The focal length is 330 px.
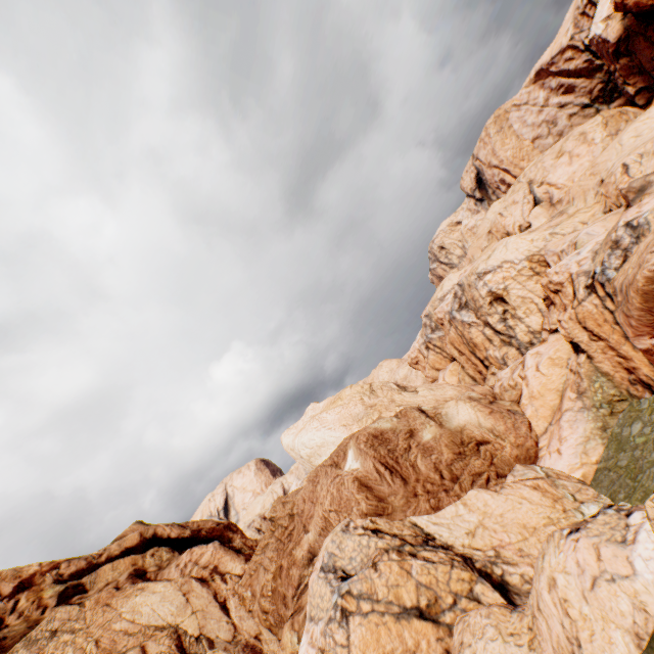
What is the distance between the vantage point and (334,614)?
51.7 feet

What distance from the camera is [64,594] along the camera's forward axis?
77.5 feet

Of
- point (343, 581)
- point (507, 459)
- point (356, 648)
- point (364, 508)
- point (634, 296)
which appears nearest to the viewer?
point (634, 296)

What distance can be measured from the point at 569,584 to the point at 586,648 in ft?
4.76

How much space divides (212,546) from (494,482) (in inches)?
934

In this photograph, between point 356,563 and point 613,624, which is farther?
point 356,563

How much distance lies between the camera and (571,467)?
22.0 m

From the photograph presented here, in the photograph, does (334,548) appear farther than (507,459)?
No

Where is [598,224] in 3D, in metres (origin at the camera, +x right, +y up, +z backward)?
(24.83, 9.40, -29.92)

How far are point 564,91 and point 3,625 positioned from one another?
10515 cm

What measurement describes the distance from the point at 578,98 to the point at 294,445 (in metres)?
83.1

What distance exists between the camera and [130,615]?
20312 mm

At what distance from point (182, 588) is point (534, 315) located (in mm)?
42159

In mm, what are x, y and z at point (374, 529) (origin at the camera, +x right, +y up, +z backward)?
(2838, -12115, -19531)

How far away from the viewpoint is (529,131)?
7519 cm

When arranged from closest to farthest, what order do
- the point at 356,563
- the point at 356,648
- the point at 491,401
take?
1. the point at 356,648
2. the point at 356,563
3. the point at 491,401

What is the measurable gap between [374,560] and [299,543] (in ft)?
22.5

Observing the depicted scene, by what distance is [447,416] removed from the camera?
27312 mm

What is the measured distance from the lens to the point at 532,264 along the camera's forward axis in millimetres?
37438

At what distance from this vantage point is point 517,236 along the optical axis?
41094 mm

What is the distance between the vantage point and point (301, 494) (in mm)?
26125

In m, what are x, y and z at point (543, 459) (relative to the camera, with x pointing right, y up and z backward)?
(16.25, -9.95, -24.59)

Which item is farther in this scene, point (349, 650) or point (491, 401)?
point (491, 401)
